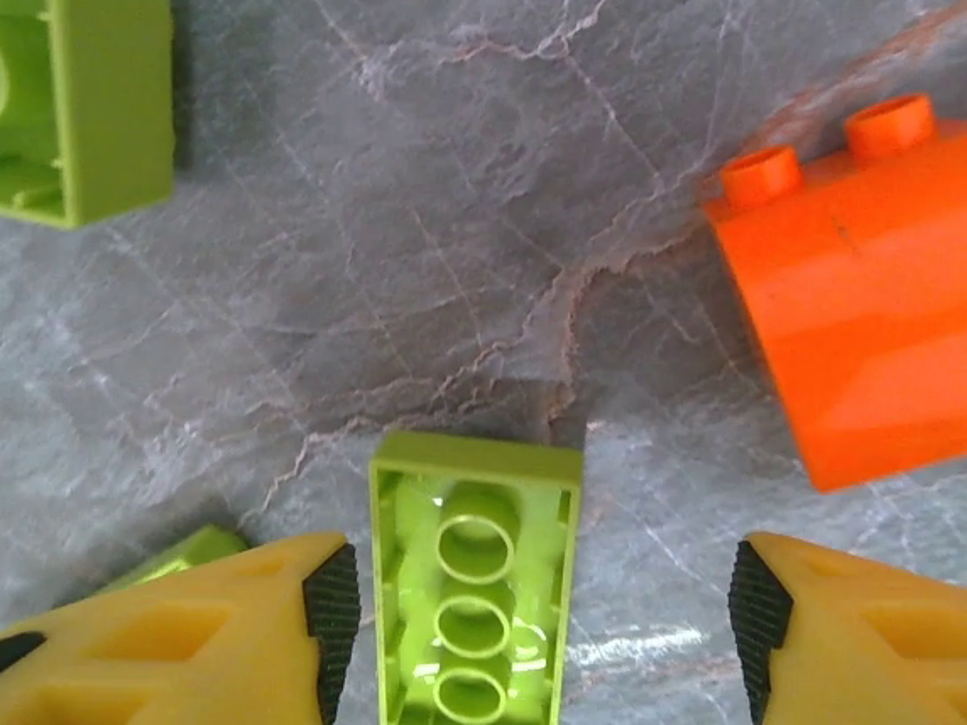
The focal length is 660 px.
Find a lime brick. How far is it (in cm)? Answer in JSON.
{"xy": [475, 582], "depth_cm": 10.6}
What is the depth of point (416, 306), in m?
0.103
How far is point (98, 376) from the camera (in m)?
0.114
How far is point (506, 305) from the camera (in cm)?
10.1
